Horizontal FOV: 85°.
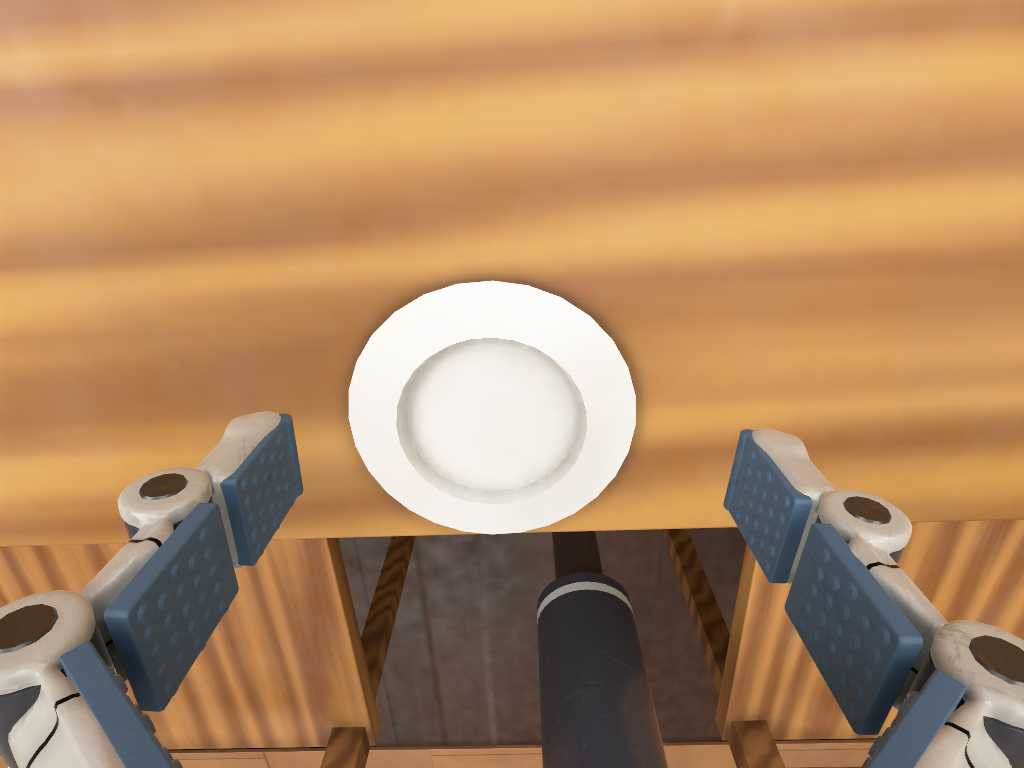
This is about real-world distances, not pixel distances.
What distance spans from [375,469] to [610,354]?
0.320 feet

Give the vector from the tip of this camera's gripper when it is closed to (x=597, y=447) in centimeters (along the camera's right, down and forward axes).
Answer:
(3.0, 0.5, 6.5)

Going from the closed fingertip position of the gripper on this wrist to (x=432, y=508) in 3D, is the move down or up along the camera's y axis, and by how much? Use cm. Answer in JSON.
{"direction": "down", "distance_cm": 3.0}

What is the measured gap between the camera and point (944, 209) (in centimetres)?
17.3

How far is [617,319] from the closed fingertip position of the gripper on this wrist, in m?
0.074

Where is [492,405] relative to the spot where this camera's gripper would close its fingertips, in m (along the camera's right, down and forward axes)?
(-0.008, -0.011, 0.064)

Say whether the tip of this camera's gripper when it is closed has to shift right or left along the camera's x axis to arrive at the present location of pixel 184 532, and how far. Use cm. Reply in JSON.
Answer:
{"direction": "left", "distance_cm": 5.6}

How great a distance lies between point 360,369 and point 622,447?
9.8cm

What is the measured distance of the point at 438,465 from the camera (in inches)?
8.42

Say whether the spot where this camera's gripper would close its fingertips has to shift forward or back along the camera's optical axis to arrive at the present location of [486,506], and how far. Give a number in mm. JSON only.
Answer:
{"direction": "forward", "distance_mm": 76}

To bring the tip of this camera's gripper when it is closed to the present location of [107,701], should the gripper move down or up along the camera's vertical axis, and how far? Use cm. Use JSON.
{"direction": "down", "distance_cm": 2.0}

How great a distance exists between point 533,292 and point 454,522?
9.8 cm

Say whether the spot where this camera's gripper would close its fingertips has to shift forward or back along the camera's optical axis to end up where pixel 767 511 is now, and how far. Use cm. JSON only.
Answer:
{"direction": "back", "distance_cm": 2.1}

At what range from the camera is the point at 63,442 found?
0.214 m

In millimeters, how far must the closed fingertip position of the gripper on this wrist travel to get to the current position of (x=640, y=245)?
85

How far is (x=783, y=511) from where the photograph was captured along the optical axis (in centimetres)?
11.3

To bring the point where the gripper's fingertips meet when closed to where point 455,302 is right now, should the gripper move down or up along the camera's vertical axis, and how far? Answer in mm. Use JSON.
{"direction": "up", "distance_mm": 45}

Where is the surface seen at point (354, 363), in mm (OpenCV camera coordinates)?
(-56, -7, 198)

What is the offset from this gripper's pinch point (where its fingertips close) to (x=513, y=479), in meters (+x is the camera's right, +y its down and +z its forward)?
(0.000, 0.019, 0.077)

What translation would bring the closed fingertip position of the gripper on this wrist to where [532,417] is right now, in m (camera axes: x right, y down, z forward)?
(0.007, -0.006, 0.066)
